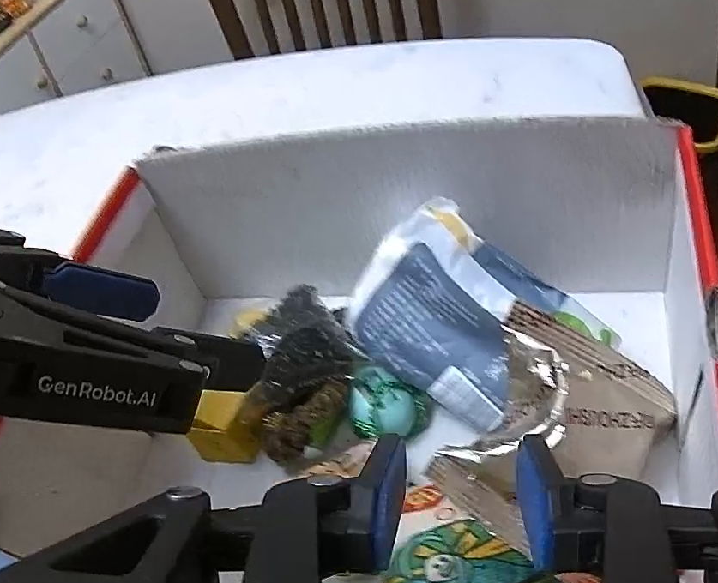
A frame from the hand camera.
the spot at pixel (471, 370) camera depth - 10.8 in
the spot at pixel (123, 256) camera distance - 12.5 in
the spot at pixel (612, 21) depth (from camera) - 44.6 in
the spot at pixel (606, 25) z distance from camera - 44.8 in
foreground pick, the spot at pixel (492, 123) vs the spot at pixel (568, 537) - the spot at pixel (568, 537)
camera depth of the spot at pixel (709, 352) - 7.0 in
3D distance between the spot at pixel (606, 25) and the spot at pixel (568, 537) - 50.5 in
